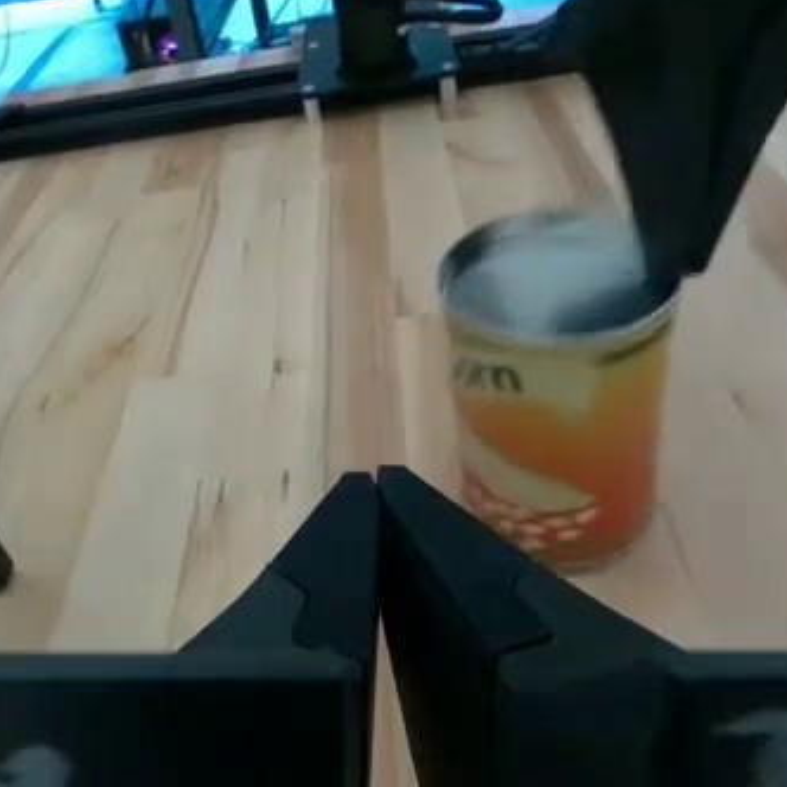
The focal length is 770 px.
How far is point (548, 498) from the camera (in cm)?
23.8
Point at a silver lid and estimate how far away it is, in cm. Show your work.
Position in the image: (541, 273)
Edges: (439, 289), (644, 266)
Apparent size = sqrt((644 - 439)**2 + (289 - 266)**2) = 206 px
Physical size ~ 5.8 cm
Distance from the camera = focal length * physical size / apparent size = 770 * 5.8 / 206 = 21.7 cm
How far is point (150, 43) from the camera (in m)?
2.42
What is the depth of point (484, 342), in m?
0.21
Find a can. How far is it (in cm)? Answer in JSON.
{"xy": [558, 316], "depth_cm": 20.9}
